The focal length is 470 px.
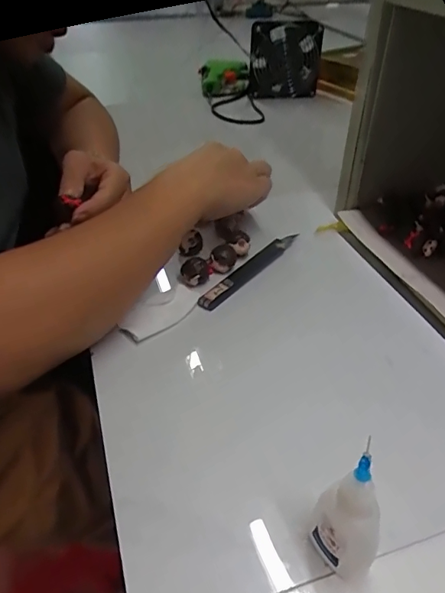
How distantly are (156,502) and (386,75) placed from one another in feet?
1.478

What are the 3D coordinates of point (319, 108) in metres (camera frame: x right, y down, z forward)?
(0.182, -0.350, 0.883)

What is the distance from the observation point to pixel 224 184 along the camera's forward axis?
0.402 m

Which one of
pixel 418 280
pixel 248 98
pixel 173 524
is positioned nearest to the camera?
pixel 418 280

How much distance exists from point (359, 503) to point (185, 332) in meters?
0.208

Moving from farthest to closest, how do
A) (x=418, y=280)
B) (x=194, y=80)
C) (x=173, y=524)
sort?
(x=194, y=80)
(x=173, y=524)
(x=418, y=280)

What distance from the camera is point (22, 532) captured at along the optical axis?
0.443 metres

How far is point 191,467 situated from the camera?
0.454m

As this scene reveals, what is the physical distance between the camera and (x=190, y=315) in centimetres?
39.4

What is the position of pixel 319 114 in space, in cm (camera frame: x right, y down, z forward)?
(18.2, -34.4, 89.3)

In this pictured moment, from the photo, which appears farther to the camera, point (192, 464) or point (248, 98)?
point (248, 98)

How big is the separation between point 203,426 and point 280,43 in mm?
670

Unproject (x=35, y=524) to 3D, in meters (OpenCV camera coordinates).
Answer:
(-0.175, 0.213, 0.443)

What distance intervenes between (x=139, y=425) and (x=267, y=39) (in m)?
0.677

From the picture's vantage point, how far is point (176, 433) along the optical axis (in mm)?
435

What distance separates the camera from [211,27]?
0.909 metres

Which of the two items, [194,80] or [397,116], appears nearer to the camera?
[397,116]

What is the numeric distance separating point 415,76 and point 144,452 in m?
0.430

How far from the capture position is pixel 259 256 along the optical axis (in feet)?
1.484

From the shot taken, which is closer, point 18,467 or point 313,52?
point 18,467

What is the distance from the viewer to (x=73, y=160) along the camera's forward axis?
0.415 m

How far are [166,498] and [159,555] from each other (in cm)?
5.8

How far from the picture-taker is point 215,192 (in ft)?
1.290
